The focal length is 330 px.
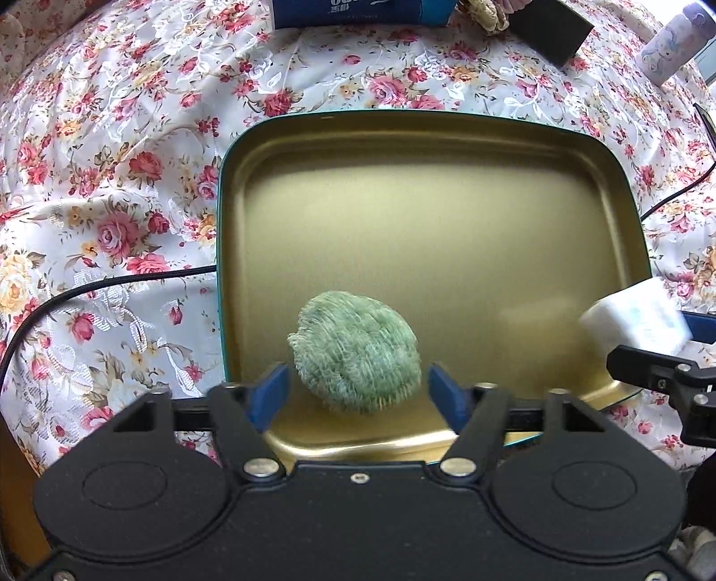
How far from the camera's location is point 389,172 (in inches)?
7.81

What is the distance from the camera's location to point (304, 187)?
19.2 cm

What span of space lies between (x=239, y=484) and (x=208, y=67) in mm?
277

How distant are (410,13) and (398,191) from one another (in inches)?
7.14

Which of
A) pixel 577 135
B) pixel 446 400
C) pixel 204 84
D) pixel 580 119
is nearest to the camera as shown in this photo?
pixel 446 400

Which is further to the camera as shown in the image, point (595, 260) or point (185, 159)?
point (595, 260)

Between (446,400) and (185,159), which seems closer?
(446,400)

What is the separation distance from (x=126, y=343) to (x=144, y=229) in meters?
0.07

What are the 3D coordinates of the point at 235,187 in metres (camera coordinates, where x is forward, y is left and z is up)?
(0.183, 0.076, 0.062)

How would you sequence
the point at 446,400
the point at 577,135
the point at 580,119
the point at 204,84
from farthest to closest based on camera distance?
the point at 580,119
the point at 577,135
the point at 204,84
the point at 446,400

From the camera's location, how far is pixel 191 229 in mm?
189

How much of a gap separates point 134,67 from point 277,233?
0.23 metres

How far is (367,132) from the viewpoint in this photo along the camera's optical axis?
197 mm

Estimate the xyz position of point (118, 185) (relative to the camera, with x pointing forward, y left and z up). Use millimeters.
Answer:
(176, 167, 73)

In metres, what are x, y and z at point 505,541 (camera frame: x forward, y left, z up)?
(0.039, -0.023, -0.040)

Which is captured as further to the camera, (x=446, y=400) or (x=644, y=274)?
(x=644, y=274)

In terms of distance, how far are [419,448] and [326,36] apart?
307 millimetres

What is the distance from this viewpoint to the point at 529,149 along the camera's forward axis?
0.702 ft

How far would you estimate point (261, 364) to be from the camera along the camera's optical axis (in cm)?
17.6

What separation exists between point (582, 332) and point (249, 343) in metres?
0.22

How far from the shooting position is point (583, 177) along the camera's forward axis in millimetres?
220

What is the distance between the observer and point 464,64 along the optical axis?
0.729 feet

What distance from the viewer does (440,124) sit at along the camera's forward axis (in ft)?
0.65
